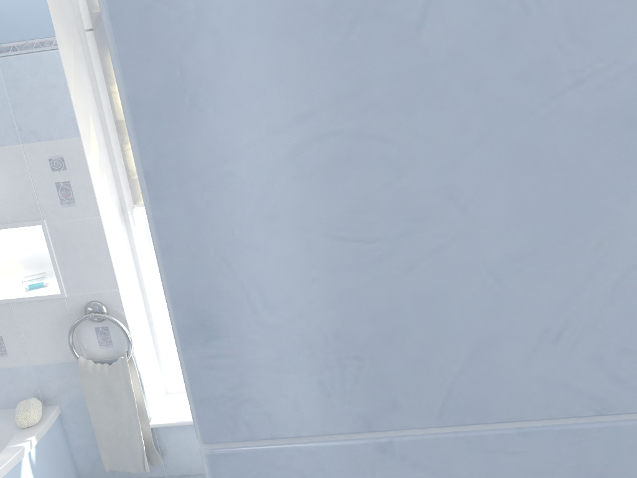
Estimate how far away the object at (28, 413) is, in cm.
251.4
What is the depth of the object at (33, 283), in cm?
254.8
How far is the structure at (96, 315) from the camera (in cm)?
246.1
